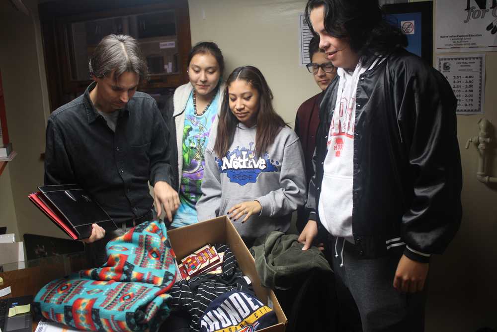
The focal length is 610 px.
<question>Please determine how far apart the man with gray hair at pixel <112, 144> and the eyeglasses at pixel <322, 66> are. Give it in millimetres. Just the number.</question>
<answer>925</answer>
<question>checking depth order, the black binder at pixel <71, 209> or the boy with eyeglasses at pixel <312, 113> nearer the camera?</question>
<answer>black binder</answer>
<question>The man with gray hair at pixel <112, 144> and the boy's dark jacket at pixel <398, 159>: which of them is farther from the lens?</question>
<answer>man with gray hair</answer>
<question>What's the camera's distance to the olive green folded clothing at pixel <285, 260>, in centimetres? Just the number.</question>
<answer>218</answer>
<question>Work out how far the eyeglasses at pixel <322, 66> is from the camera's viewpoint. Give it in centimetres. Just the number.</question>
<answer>255</answer>
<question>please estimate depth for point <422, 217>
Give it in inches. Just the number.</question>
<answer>72</answer>
